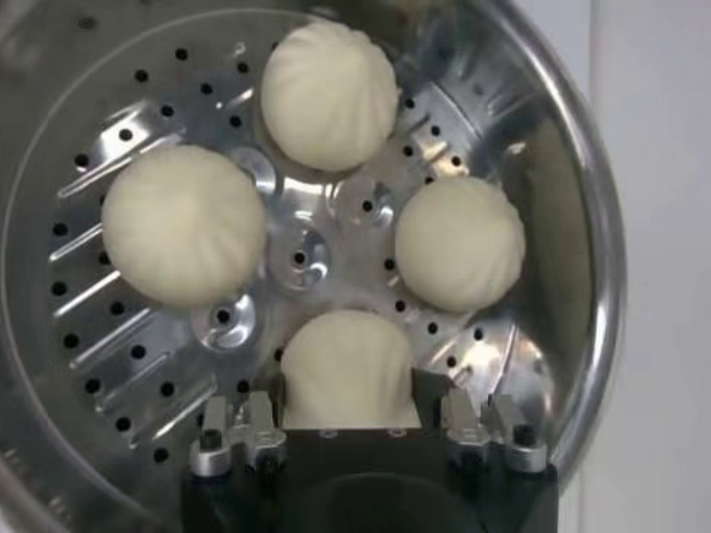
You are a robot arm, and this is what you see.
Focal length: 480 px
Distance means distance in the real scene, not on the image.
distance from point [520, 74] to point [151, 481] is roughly 27.9 cm
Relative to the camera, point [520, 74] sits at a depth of 26.1 cm.
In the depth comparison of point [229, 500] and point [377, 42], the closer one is point [229, 500].
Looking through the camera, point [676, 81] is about 47.9 cm away.
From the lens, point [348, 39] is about 22.9 cm away.
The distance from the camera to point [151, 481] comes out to 21.9 cm.
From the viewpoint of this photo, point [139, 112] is 24.2 cm away.
